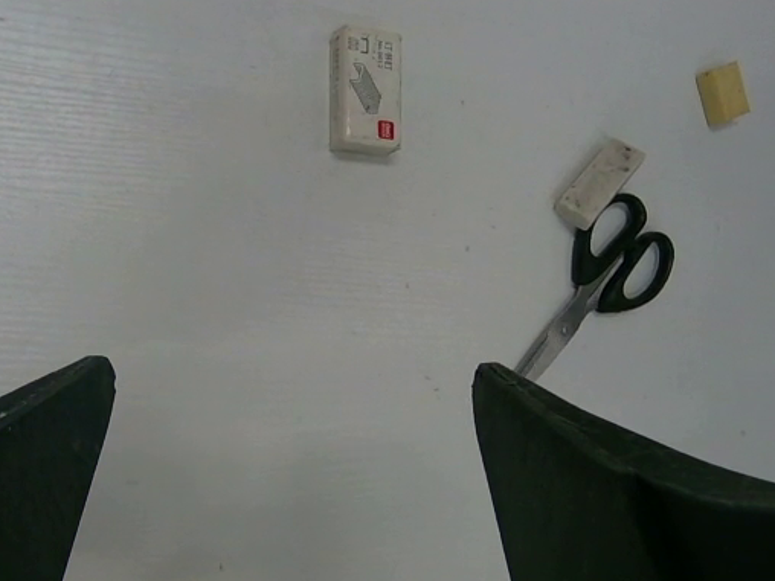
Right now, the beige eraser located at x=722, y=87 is 13.8 in from the gripper tips.
